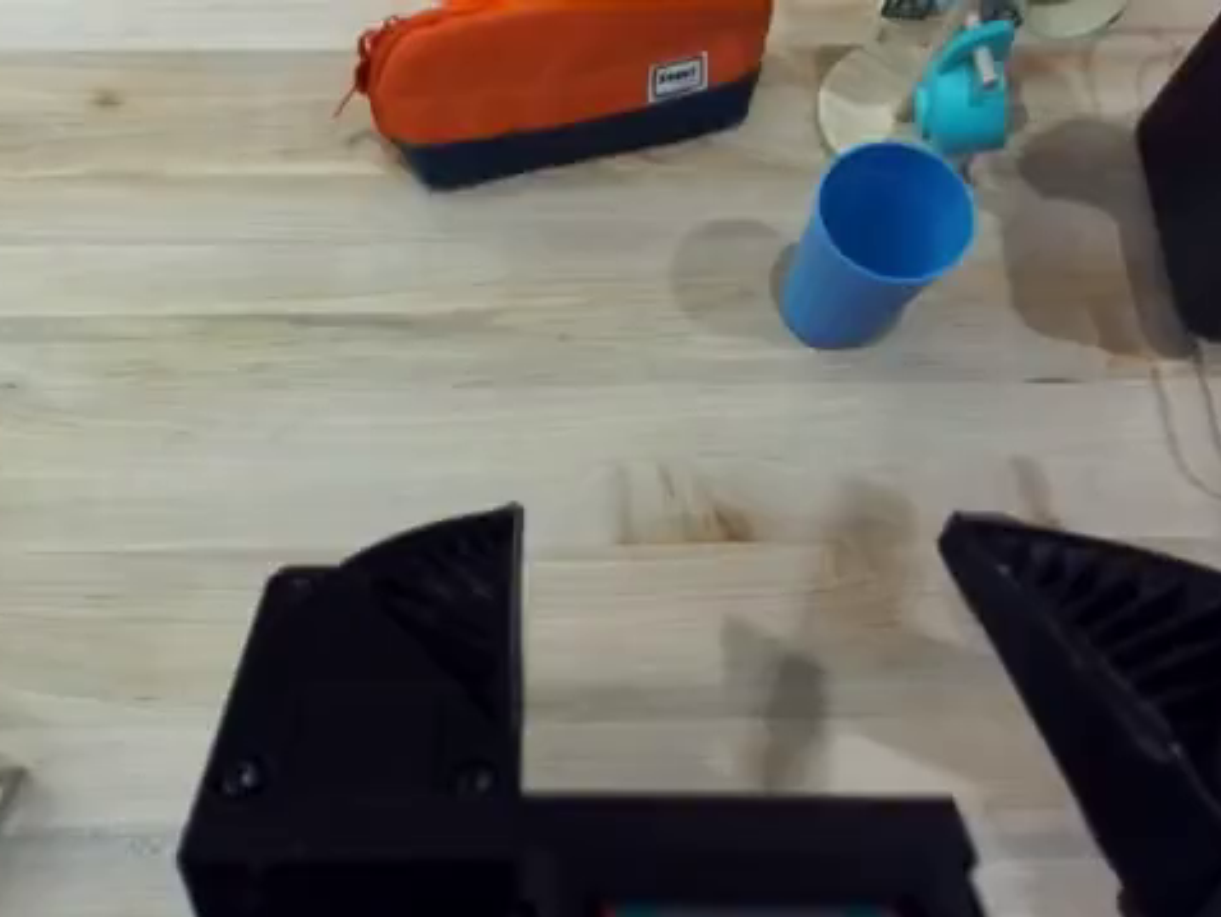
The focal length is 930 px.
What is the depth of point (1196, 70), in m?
0.47
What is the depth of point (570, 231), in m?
0.56
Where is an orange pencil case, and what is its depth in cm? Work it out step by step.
Location: (514, 85)
Opposite edges: (366, 94), (752, 94)
Size in the image = 752 - 366 = 386 px
Actual size ≈ 22.8 cm
Depth = focal length · actual size / size in the image = 930 · 22.8 / 386 = 54.9 cm
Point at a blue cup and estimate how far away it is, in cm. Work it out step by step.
Location: (895, 215)
Opposite edges: (851, 345), (917, 147)
Size in the image = √((917 - 851)² + (345 - 147)²) = 209 px
Actual size ≈ 10.6 cm
Depth = focal length · actual size / size in the image = 930 · 10.6 / 209 = 47.2 cm
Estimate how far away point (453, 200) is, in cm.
56.1
